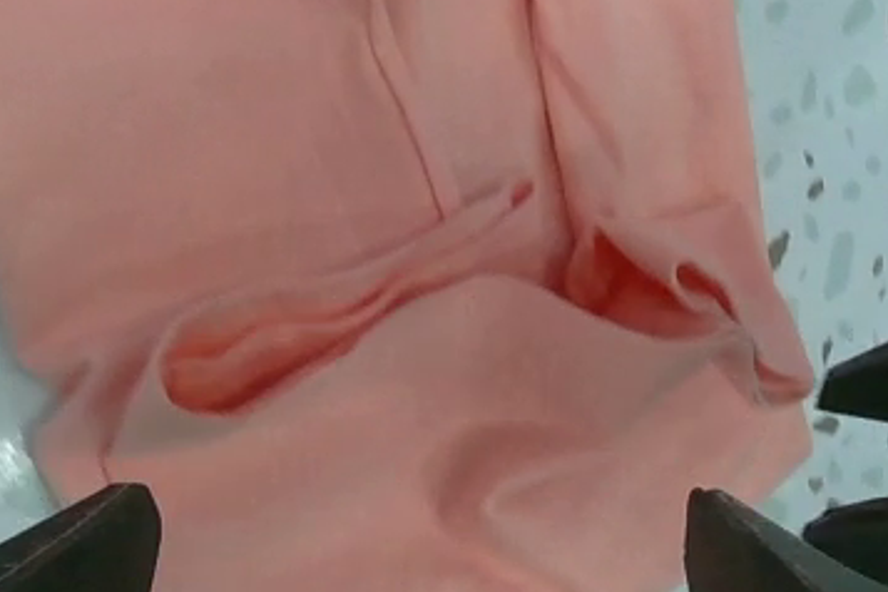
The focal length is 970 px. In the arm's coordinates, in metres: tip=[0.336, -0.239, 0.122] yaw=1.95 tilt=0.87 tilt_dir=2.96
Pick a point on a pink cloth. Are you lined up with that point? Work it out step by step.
Pink cloth: at (319, 70)
Going straight down, the gripper lands at: (229, 408)
Gap right in the image ~ 0.031 m
Gap up in the image ~ 0.078 m
Image right, in the arm's axes = (cos(yaw), sin(yaw)) = (cos(1.95), sin(1.95)) = (-0.370, 0.929)
Image up, in the arm's axes = (-sin(yaw), cos(yaw)) = (-0.929, -0.370)
Move = gap right * image right + gap up * image up = 0.031 * (-0.370, 0.929) + 0.078 * (-0.929, -0.370) = (-0.084, 0.000) m
Target = tip + move = (0.336, -0.239) + (-0.084, 0.000) = (0.252, -0.239) m
Distance to move = sqrt((-0.084)**2 + 0.000**2) = 0.084 m
Lined up (within 0.02 m)? 0.084 >= 0.02, so no
